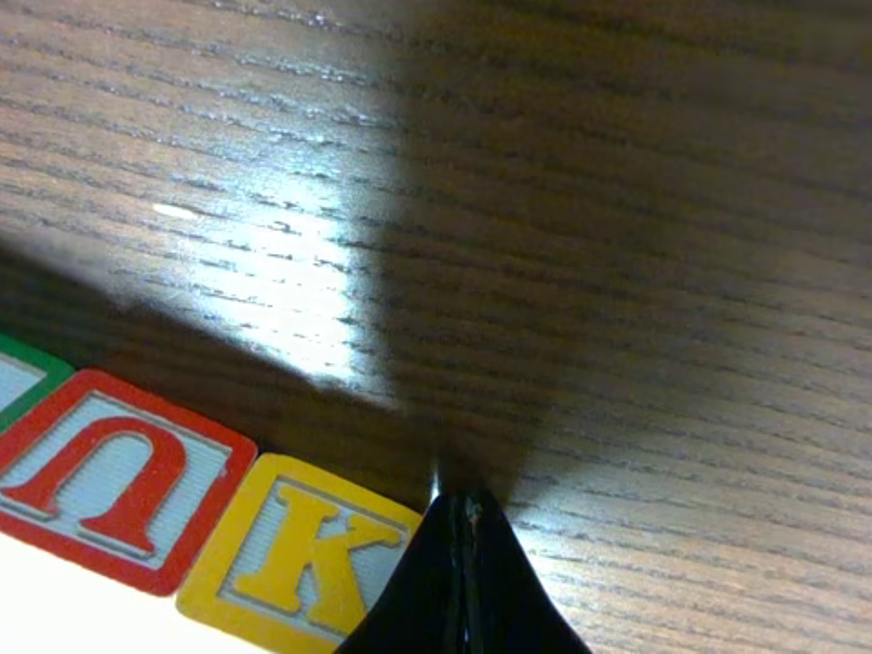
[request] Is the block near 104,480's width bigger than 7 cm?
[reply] nope
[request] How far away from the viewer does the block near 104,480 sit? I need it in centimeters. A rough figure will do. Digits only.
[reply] 8
